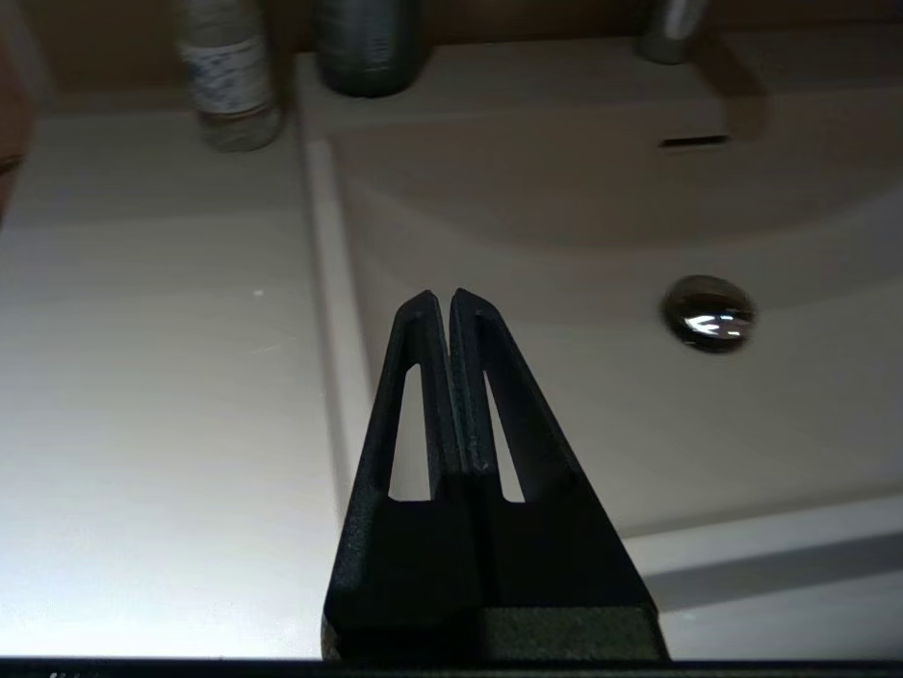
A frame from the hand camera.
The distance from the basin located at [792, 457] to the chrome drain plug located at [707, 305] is 130 mm.
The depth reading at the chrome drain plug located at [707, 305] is 481 mm.
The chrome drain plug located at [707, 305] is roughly 67 mm across.
